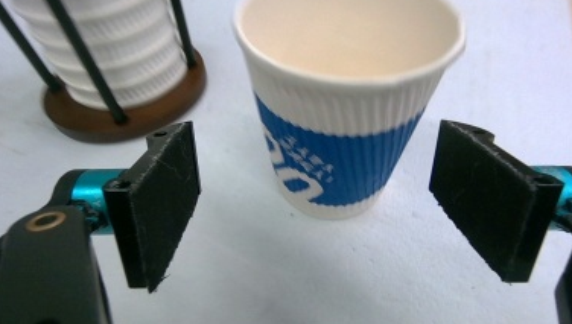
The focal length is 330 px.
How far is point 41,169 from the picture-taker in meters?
0.189

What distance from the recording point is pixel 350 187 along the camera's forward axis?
0.135 m

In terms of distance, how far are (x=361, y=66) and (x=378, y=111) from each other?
6.0 cm

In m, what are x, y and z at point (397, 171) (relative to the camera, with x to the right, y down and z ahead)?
(0.062, 0.005, 0.181)

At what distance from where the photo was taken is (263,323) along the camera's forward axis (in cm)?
13.4

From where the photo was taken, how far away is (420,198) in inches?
6.67

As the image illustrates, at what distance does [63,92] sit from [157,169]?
181 mm

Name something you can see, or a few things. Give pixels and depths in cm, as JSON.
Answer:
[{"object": "cup", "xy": [347, 92], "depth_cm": 9.3}]

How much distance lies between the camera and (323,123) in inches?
4.16

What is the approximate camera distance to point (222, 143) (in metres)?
0.198

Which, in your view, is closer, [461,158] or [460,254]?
[461,158]

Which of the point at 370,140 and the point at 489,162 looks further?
the point at 370,140

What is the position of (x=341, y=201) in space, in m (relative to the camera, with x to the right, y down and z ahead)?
(0.025, 0.017, 0.146)

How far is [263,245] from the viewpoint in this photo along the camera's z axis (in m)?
0.155

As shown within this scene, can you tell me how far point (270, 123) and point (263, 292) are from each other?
0.239 ft

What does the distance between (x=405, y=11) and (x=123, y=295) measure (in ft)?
0.553

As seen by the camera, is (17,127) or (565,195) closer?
(565,195)

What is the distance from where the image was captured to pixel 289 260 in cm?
15.0
